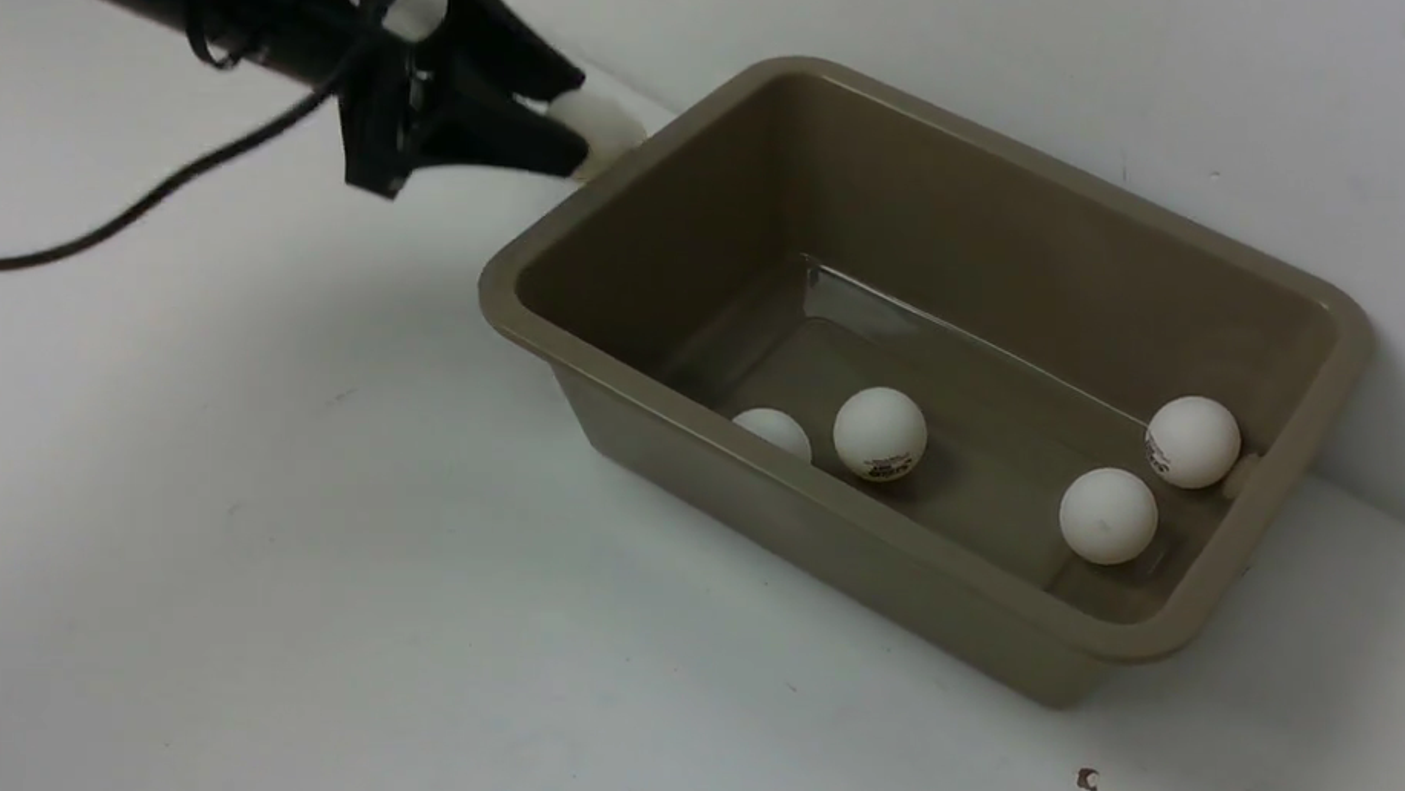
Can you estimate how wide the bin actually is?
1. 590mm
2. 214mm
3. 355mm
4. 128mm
2
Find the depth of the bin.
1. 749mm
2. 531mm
2
